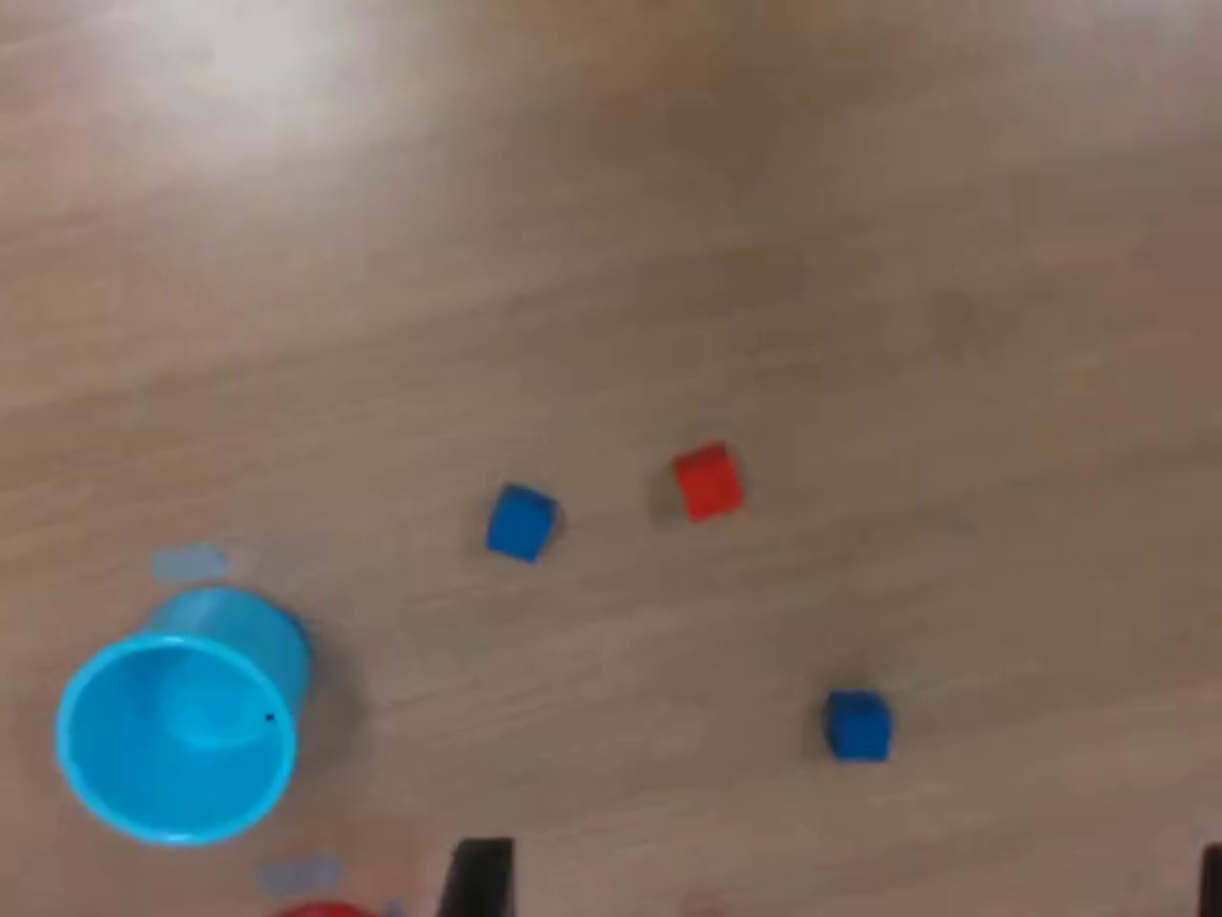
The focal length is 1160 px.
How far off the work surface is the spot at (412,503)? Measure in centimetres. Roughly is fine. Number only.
0
